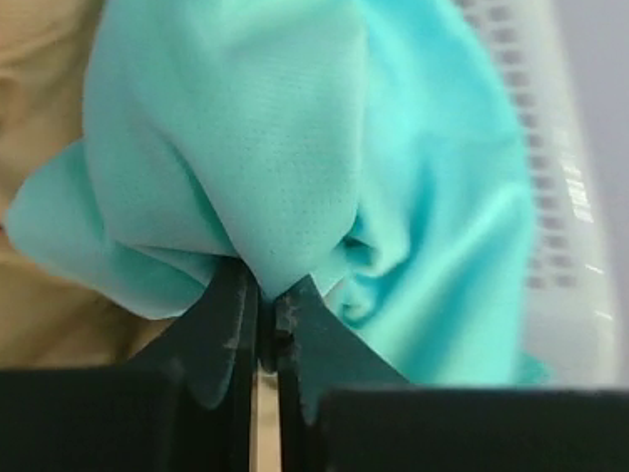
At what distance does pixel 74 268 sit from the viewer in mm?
144

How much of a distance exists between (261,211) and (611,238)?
0.33m

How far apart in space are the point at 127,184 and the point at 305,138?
0.127 ft

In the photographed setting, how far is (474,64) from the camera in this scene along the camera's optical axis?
18.6cm

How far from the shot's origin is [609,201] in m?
0.39

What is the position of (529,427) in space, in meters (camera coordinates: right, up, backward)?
(0.011, -0.010, -0.035)

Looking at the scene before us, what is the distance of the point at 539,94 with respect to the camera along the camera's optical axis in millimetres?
311

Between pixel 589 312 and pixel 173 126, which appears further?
pixel 589 312

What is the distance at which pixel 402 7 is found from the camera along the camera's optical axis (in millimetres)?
170

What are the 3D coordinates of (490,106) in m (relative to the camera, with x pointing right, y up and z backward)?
(0.052, 0.039, -0.194)

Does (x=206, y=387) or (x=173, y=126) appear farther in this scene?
(x=173, y=126)

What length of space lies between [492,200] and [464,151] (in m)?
0.02

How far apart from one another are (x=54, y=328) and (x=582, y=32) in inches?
12.05

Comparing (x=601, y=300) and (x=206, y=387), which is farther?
(x=601, y=300)

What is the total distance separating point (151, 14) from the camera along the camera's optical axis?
0.14 m

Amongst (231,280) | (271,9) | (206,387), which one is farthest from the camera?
(271,9)

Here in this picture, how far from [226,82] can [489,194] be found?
92mm

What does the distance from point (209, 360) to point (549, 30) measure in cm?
27.2

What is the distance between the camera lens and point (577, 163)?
0.32m

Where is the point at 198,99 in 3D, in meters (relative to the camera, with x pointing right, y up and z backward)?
(-0.024, 0.028, -0.131)

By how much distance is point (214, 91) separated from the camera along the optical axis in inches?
5.18

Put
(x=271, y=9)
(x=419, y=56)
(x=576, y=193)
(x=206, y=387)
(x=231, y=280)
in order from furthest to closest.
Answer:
(x=576, y=193) > (x=419, y=56) > (x=271, y=9) > (x=231, y=280) > (x=206, y=387)

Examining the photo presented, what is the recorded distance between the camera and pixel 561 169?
1.049ft
